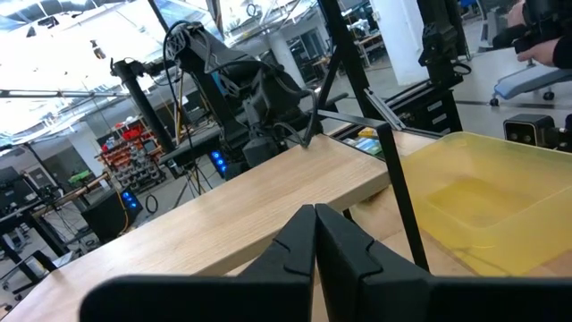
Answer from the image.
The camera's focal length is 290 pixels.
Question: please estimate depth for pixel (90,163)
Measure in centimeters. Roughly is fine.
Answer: It's 397cm away.

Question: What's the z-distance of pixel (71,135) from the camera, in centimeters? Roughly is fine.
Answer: Its depth is about 388cm.

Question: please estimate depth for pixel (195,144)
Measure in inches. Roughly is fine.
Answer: Estimated at 43in.

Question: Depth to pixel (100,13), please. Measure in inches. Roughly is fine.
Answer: Close to 142in.

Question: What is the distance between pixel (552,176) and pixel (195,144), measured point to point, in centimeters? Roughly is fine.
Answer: I get 102cm.

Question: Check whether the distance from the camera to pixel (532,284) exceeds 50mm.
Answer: No

